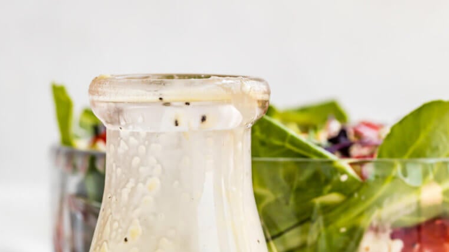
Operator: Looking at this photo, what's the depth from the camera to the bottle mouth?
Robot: 18.2 inches
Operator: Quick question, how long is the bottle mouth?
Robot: 2.2 inches
